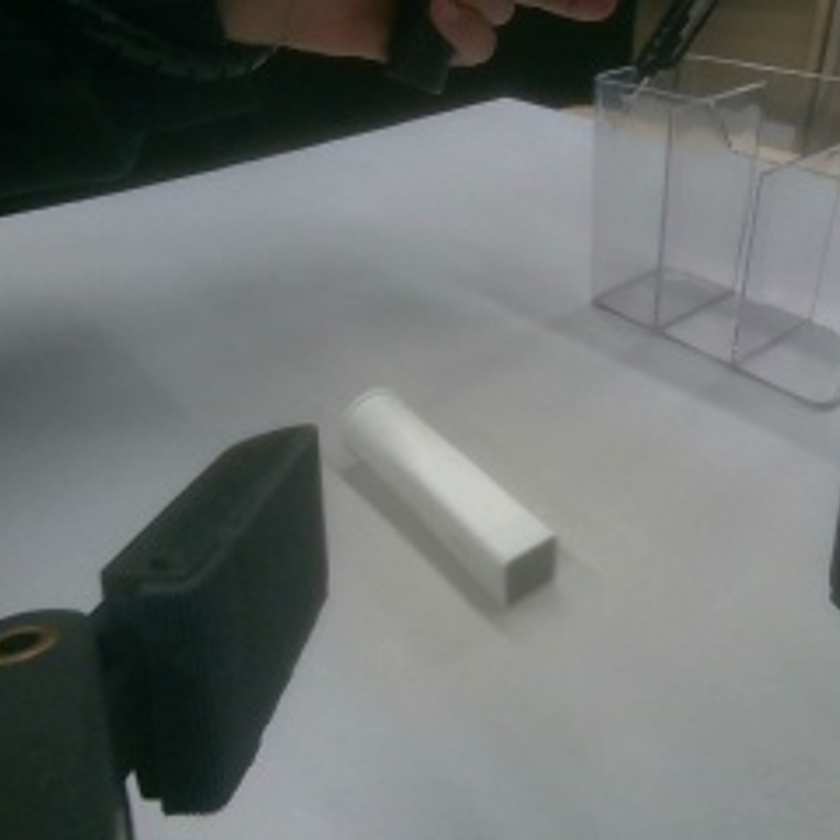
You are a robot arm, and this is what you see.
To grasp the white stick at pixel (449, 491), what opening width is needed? about 2.4 cm
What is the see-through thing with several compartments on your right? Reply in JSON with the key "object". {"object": "clear plastic organizer"}
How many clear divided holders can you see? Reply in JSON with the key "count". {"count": 1}
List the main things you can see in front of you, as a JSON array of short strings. ["white table", "white stick-shaped object", "clear plastic organizer", "person's hand", "black gripper finger"]
